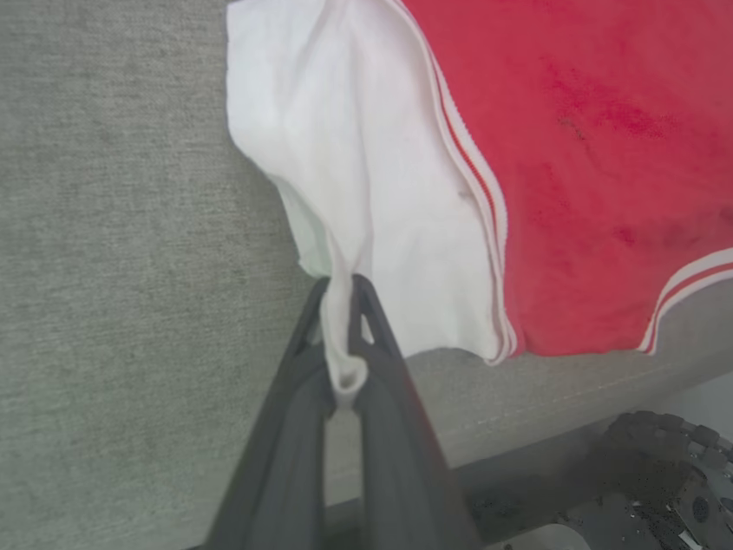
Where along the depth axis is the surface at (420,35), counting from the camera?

152 millimetres

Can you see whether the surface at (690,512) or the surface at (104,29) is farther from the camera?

the surface at (690,512)

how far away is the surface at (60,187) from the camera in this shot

123 millimetres

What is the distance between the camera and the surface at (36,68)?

122 millimetres

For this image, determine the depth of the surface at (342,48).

143 millimetres

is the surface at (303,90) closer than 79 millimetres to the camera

no

